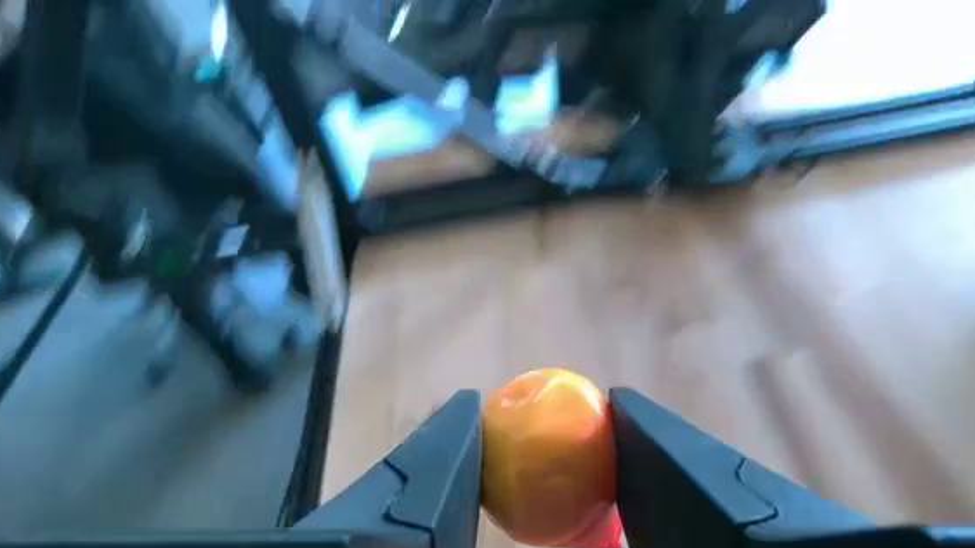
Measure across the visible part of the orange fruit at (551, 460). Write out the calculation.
Physical span ≈ 3.1 cm
Opposite edges: (551, 370), (551, 545)
Apparent span = 545 − 370 = 175 px
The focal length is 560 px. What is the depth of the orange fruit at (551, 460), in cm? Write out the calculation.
Distance from the camera = focal length × physical span ÷ apparent span = 560 × 3.1 ÷ 175 = 9.9 cm
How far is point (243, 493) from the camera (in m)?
1.326
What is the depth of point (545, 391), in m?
0.101
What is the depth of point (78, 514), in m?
1.359
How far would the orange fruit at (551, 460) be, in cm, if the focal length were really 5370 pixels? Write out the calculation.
Distance from the camera = focal length × physical span ÷ apparent span = 5370 × 3.1 ÷ 175 = 95.1 cm
